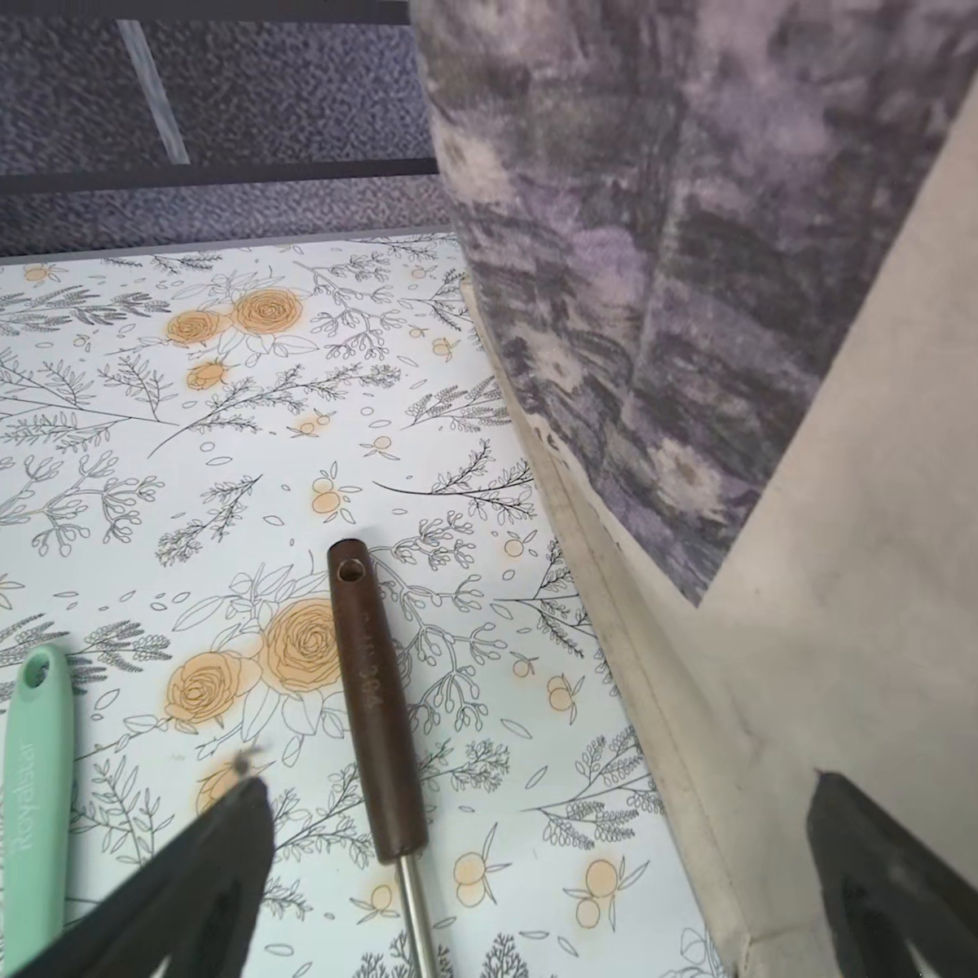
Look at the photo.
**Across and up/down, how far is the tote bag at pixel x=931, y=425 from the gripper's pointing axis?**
right 62 mm, up 58 mm

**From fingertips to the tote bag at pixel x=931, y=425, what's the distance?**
87 mm

